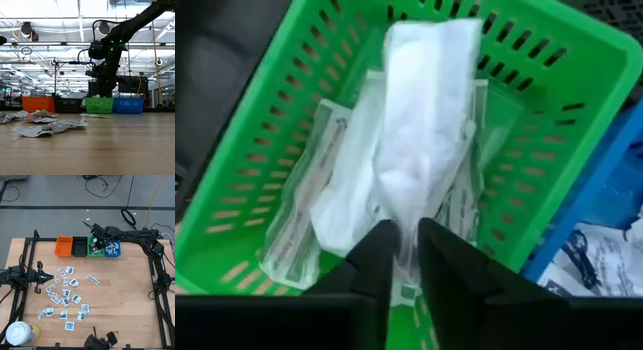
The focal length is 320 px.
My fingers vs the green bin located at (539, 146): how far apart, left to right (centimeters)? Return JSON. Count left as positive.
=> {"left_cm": -5.6}
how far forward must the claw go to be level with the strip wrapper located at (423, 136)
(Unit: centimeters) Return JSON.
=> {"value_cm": 1.2}
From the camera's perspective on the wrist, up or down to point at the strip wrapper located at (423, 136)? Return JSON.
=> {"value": "up"}
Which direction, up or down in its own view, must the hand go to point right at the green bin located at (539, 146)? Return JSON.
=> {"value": "up"}
